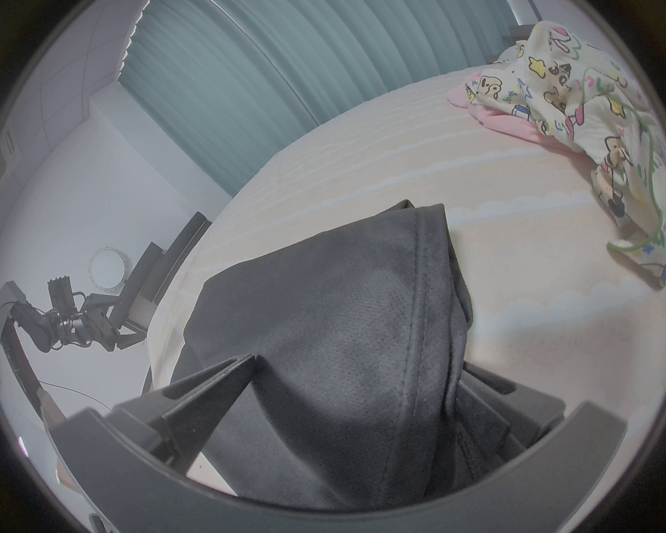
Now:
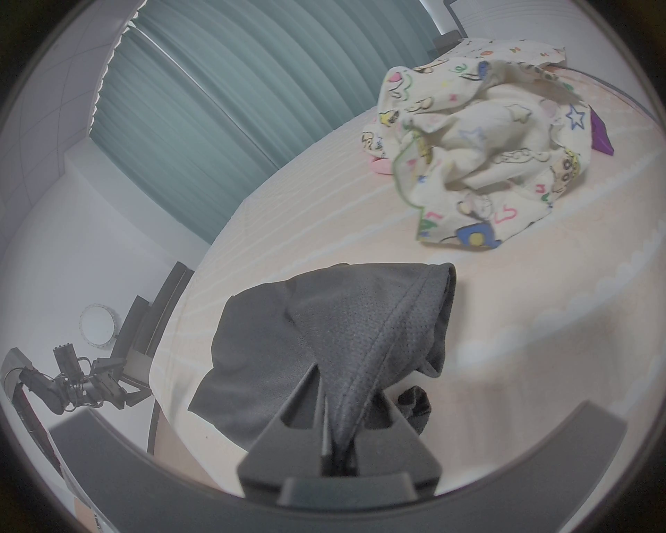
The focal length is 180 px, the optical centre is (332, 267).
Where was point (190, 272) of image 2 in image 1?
[208, 223]
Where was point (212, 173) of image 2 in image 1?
[246, 123]
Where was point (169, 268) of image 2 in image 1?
[187, 217]
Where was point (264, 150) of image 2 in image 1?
[306, 104]
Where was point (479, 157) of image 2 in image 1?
out of view
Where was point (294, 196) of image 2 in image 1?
[353, 144]
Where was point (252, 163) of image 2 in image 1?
[291, 116]
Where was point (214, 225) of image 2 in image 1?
[240, 179]
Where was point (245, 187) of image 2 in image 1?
[279, 142]
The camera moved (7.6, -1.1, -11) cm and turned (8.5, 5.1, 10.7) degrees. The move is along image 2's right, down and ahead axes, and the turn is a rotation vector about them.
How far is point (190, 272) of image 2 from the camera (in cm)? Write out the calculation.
In image 1: (208, 223)
Lens distortion: too large to triangulate
Depth ~ 198.1 cm
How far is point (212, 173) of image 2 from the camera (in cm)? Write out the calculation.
In image 1: (246, 123)
Lens distortion: too large to triangulate
Depth ~ 148.3 cm
